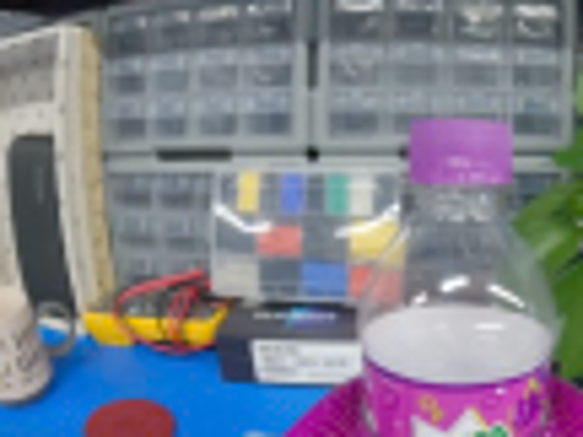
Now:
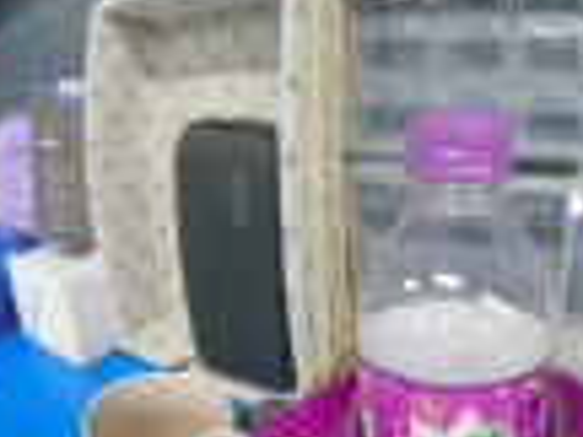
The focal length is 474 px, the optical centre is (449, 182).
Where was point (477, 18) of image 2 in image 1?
[170, 56]
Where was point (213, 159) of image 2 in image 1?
[26, 160]
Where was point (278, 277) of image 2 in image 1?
[59, 233]
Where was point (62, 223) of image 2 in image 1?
out of view
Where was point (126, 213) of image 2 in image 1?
out of view
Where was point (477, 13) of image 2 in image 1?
[172, 52]
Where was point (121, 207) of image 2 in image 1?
out of view
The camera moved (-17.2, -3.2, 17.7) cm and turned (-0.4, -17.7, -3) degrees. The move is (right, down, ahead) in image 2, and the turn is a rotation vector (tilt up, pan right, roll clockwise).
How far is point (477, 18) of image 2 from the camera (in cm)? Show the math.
Match in image 1: (170, 56)
Lens distortion: too large to triangulate
Depth by eye ≈ 34.4 cm
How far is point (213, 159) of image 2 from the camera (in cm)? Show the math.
Match in image 1: (26, 160)
Lens distortion: too large to triangulate
Depth by eye ≈ 30.7 cm
